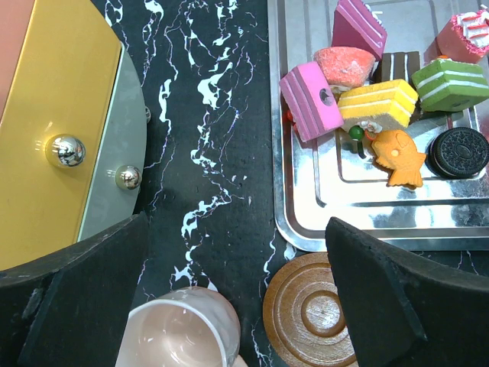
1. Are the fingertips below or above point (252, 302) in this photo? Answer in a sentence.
The fingertips appear above point (252, 302) in the photo.
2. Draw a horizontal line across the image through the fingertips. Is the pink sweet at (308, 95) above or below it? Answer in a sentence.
In the image, the pink sweet at (308, 95) is above the fingertips.
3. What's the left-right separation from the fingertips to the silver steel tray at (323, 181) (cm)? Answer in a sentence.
To be in line with the silver steel tray at (323, 181), the fingertips should slide 8.5 centimeters to the right.
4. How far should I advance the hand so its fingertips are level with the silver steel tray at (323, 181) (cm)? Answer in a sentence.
Measured along the approach axis, the fingertips are short of the silver steel tray at (323, 181) by 11.3 centimeters.
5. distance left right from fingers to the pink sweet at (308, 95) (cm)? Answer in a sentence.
The off-center distance of the pink sweet at (308, 95) from the gripper centerline is 6.3 centimeters to the right.
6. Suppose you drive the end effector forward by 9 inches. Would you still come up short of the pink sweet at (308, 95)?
Nope
